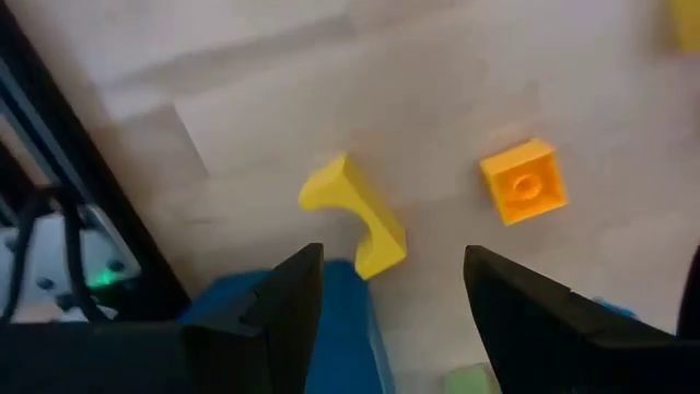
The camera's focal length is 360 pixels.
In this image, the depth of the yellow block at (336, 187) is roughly 179 millimeters.
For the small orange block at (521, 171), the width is 33 millimeters.
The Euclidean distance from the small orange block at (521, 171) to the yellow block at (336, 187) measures 92 millimeters.
